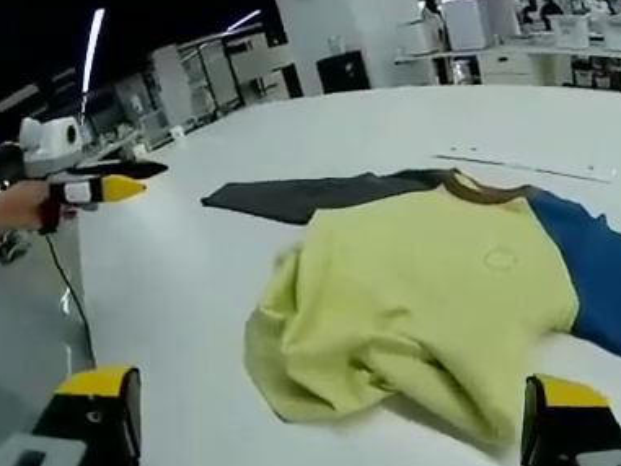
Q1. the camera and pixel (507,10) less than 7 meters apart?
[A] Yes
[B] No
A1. [A] Yes

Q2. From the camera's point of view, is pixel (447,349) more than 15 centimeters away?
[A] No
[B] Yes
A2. [B] Yes

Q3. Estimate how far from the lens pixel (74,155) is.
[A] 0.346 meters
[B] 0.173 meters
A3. [A] 0.346 meters

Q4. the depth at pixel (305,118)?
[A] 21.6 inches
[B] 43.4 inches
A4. [B] 43.4 inches

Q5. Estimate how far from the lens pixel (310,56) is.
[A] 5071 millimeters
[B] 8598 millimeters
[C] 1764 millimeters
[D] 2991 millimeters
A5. [D] 2991 millimeters

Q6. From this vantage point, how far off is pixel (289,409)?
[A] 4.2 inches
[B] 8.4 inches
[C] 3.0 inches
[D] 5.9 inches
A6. [B] 8.4 inches

